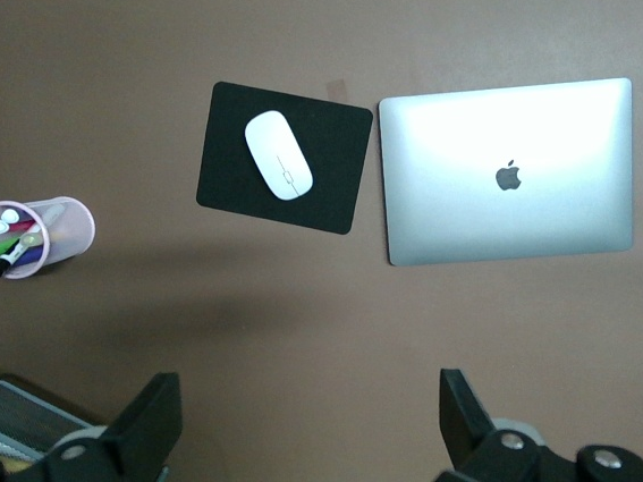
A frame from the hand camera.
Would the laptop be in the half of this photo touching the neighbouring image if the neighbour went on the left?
no

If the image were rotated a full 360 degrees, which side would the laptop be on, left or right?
right

